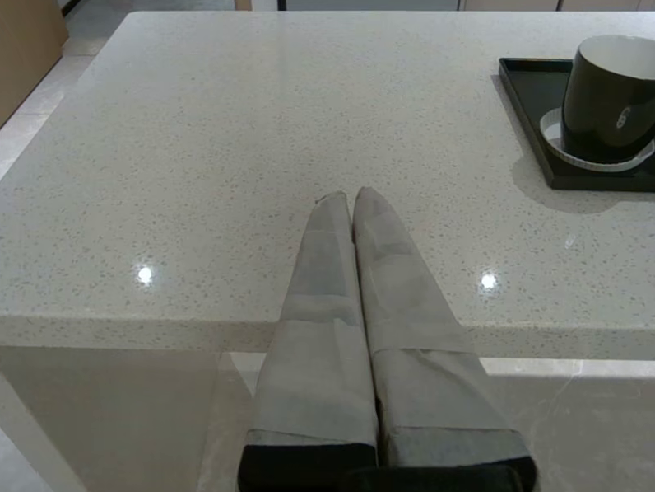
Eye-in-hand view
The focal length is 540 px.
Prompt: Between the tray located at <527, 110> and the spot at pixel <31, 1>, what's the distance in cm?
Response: 246.5

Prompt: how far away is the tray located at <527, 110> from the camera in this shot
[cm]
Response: 58.3

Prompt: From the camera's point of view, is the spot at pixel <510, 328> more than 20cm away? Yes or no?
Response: Yes

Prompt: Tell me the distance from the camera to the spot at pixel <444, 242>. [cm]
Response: 43.7

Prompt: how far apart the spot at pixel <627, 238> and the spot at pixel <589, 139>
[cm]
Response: 9.7

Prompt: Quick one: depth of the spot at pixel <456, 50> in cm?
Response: 71.2

